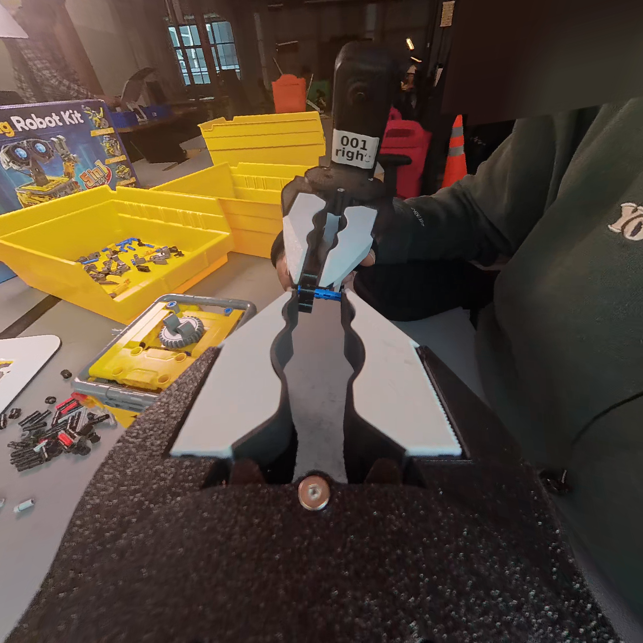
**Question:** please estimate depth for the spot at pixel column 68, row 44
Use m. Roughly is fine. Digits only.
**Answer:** 2.82

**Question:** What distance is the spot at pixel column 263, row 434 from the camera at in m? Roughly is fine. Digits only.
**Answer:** 0.07

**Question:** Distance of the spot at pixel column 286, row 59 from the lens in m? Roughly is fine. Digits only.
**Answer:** 4.18

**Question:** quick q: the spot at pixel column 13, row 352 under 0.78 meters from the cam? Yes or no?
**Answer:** yes

